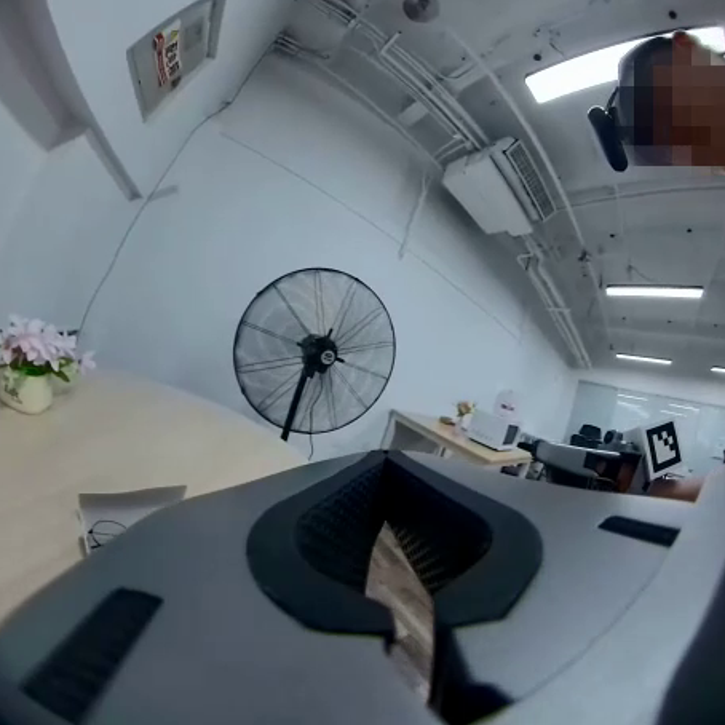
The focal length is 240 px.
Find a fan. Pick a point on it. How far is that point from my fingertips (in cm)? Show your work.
Where the fingertips would meet: pixel (398, 444), depth ≈ 11.0 cm
Fan: pixel (315, 328), depth ≈ 110.5 cm
Ahead = object depth - fingertip depth = 110.5 - 11.0 = 99.5 cm
Right of the fingertips ≈ -32.1 cm
Down from the fingertips ≈ -8.3 cm
Straight-line distance = √(ahead² + right² + down²) = √(99.5² + (-32.1)² + (-8.3)²) = 104.9 cm
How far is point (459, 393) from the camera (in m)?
2.739
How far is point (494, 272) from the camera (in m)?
2.988
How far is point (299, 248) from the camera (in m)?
1.600
